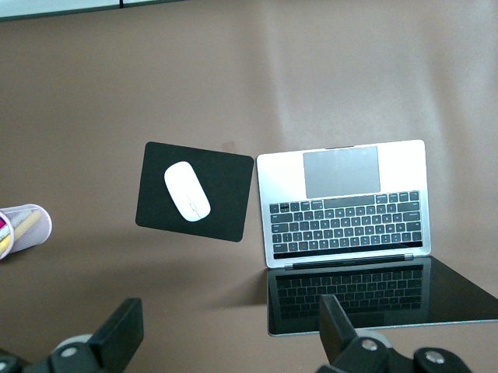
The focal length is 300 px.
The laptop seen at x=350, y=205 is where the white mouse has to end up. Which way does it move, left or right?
right
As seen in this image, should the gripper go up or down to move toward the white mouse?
up
